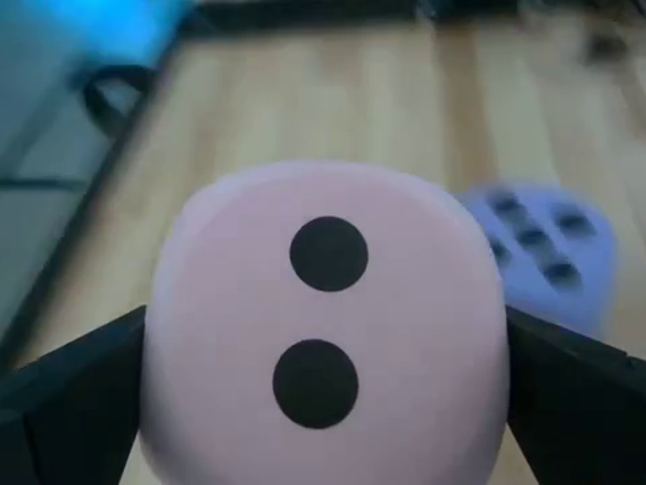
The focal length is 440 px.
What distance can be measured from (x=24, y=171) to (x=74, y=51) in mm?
1038

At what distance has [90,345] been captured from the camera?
7.6cm

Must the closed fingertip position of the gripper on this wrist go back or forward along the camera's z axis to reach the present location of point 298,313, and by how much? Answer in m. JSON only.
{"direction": "back", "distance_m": 0.022}

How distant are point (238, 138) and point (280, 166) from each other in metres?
0.363

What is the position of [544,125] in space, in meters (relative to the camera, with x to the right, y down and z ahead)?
(0.194, -0.102, 0.402)

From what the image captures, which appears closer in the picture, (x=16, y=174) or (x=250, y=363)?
(x=250, y=363)

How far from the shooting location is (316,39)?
0.533 metres

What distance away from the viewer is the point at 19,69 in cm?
245.4

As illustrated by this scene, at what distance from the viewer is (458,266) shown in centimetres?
9.4

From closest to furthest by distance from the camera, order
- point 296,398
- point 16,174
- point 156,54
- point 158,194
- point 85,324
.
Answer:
point 296,398, point 85,324, point 158,194, point 156,54, point 16,174

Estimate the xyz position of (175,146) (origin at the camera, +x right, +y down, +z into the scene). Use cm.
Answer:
(-15.6, -10.2, 44.9)

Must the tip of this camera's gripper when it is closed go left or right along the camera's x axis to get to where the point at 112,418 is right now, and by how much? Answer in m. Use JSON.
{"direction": "left", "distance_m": 0.039}

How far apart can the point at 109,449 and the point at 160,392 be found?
0.043ft

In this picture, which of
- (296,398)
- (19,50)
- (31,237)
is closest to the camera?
(296,398)

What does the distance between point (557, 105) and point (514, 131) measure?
0.168 feet

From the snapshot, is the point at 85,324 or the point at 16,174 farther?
the point at 16,174

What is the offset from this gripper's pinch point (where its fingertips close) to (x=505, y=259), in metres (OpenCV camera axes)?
(0.094, -0.011, 0.125)

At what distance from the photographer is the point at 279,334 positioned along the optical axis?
8.6 centimetres

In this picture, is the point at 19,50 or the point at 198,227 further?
the point at 19,50

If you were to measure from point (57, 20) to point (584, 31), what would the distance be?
3.339m

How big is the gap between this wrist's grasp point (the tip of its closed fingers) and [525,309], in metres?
0.153

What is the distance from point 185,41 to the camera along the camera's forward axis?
57.2 cm

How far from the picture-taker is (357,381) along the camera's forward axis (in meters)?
0.085

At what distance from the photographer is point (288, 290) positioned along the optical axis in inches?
3.51

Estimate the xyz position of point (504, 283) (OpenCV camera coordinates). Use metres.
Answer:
(0.090, 0.021, 0.227)

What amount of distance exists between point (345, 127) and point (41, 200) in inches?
70.26

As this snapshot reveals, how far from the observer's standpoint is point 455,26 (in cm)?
51.3
